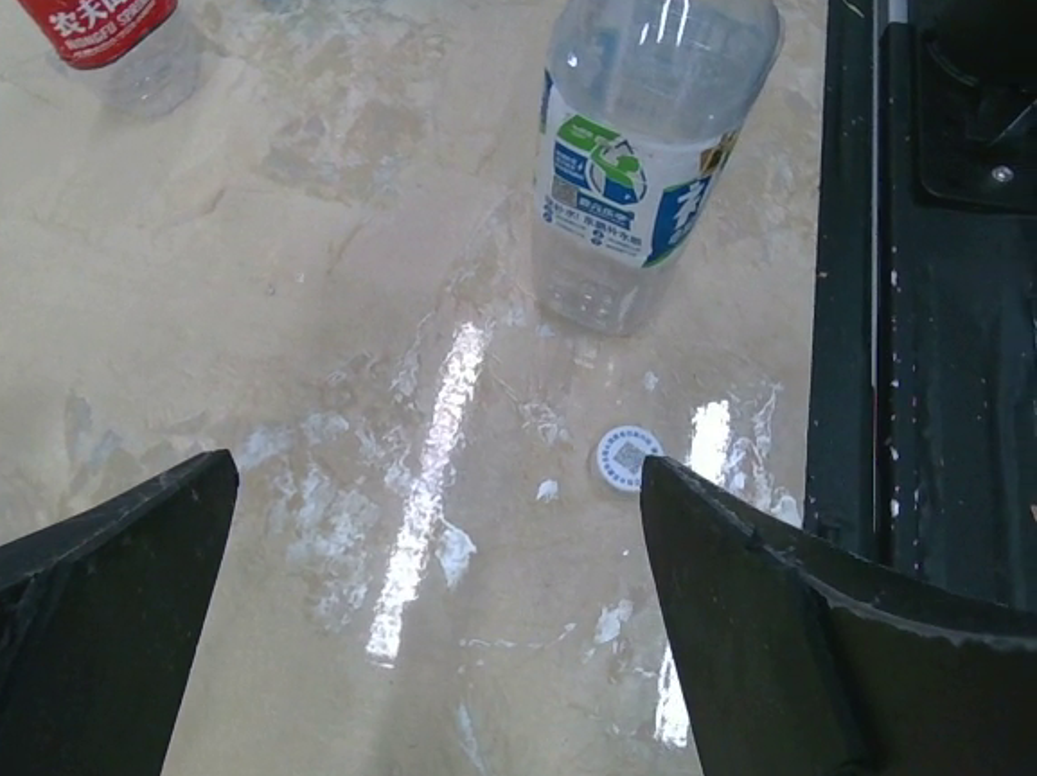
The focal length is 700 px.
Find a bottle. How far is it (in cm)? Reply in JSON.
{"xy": [667, 40], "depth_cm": 19.7}
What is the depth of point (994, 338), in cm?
31.7
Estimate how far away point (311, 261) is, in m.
0.357
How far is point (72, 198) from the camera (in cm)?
38.2
